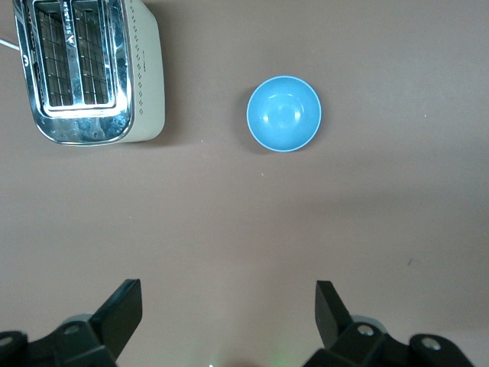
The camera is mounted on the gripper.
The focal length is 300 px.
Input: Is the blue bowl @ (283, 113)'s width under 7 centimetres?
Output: Nope.
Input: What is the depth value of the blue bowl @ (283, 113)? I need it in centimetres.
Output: 56.9 centimetres.
